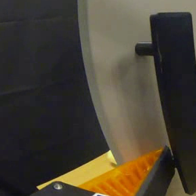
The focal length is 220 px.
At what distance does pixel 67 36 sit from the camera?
1196 mm

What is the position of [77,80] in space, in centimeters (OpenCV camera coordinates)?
(-12.0, -10.3, 125.8)

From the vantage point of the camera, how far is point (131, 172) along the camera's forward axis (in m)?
0.134

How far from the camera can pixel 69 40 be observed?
3.945 feet

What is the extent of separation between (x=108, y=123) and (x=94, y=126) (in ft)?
3.914

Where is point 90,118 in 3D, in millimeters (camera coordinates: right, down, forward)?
(-51, 136, 1314)

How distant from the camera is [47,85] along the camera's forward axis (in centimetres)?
121.7

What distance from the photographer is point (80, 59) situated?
1240 mm

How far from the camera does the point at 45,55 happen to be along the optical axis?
1183 mm

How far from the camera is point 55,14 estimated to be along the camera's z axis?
114.8 centimetres

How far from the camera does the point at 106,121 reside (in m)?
0.147

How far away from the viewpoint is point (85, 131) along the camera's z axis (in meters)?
1.318

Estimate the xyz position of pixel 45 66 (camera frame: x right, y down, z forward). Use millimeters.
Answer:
(-302, -165, 1194)

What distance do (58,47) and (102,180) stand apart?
1144 millimetres
